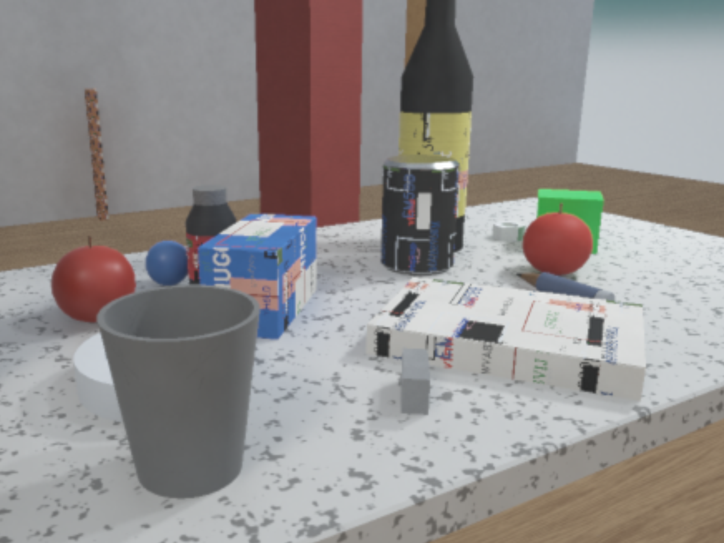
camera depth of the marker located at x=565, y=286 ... 60 centimetres
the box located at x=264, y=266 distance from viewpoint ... 50 centimetres
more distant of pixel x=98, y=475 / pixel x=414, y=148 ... Pixel x=414, y=148
